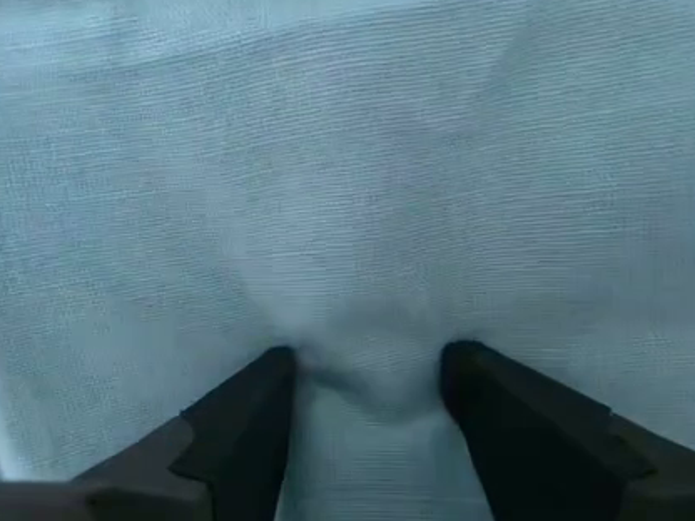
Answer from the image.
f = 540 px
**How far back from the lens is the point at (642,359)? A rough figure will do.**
Approximately 10 cm

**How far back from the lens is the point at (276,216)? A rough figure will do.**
Approximately 10 cm

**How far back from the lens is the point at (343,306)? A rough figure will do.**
Approximately 10 cm

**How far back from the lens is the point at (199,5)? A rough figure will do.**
Approximately 10 cm

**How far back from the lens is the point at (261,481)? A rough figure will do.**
Approximately 8 cm

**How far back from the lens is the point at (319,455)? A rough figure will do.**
Approximately 10 cm

